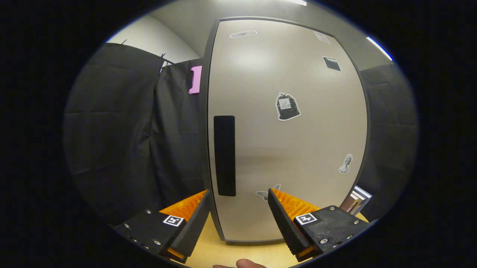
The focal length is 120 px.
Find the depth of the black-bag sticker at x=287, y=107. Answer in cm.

The depth is 18.5 cm.

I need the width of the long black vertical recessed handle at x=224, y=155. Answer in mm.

34 mm

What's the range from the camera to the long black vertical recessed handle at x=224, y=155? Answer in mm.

Approximately 199 mm.

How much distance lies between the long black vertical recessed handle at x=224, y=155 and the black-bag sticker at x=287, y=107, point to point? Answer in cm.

Straight line: 13.8 cm.

